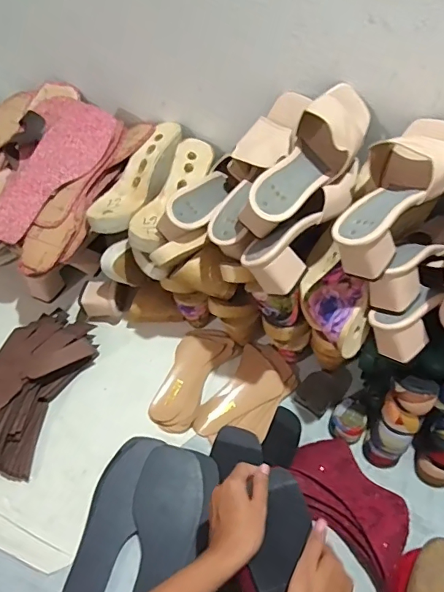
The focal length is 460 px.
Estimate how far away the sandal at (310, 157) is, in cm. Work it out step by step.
Endpoints: (357, 93), (257, 237)
Physical size ≈ 21.6 cm
Size in pixels = √((357 - 257)² + (237 - 93)²) = 175 px
Depth = focal length · physical size / size in pixels = 460 · 21.6 / 175 = 56.8 cm
